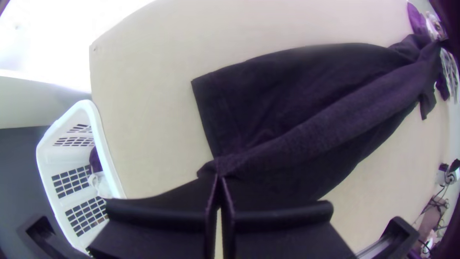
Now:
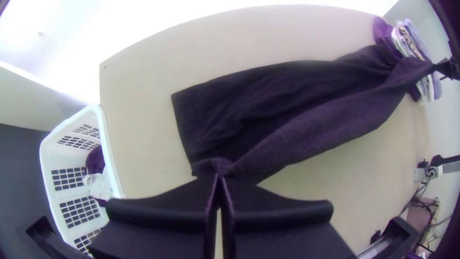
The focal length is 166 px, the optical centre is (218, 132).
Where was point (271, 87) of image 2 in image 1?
[333, 74]
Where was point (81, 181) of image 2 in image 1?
[86, 181]
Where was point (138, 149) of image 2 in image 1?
[147, 160]
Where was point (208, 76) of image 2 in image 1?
[245, 52]
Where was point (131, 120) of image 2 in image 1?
[134, 119]
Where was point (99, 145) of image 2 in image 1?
hidden
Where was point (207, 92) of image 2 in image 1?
[248, 77]
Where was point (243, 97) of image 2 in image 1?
[299, 87]
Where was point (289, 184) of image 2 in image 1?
[341, 198]
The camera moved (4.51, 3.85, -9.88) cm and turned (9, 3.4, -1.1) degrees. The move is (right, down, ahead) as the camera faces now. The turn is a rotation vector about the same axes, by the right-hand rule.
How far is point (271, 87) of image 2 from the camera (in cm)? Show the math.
Same point in image 1: (333, 74)
Lens distortion: too large to triangulate
Depth ≈ 28.8 cm
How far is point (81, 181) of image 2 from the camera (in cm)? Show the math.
Same point in image 1: (86, 181)
Lens distortion: too large to triangulate
Depth ≈ 49.2 cm
